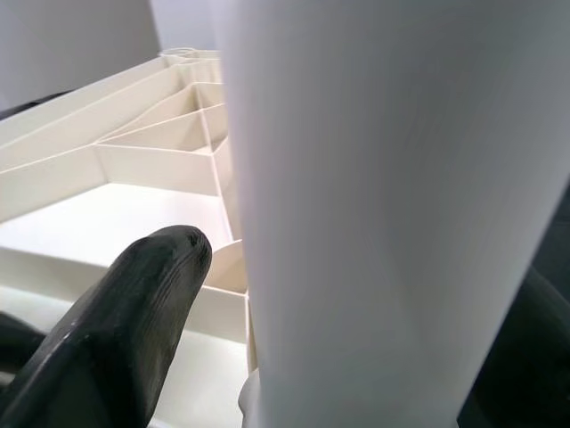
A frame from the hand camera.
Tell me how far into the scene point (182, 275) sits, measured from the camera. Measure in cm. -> 7.3 cm
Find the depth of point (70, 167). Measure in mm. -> 267 mm
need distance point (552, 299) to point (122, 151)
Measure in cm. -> 26.9 cm
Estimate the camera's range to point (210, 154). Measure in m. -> 0.244 m
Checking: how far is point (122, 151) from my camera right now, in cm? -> 26.5 cm
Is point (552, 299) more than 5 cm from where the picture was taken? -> Yes
